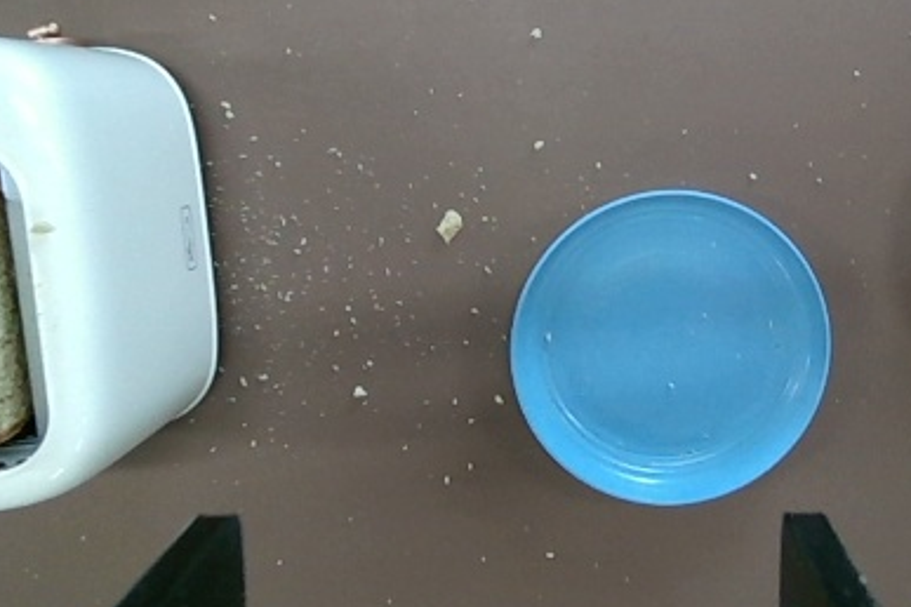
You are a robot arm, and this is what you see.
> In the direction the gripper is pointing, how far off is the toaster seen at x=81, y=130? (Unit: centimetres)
Approx. 27 centimetres.
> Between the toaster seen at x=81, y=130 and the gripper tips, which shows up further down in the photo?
In the photo, the gripper tips appear further down.
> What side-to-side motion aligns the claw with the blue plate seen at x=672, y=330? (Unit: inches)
It's 3 inches to the right.
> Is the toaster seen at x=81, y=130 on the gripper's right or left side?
I'm going with left.
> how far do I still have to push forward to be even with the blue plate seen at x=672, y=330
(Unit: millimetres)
Still 409 millimetres.
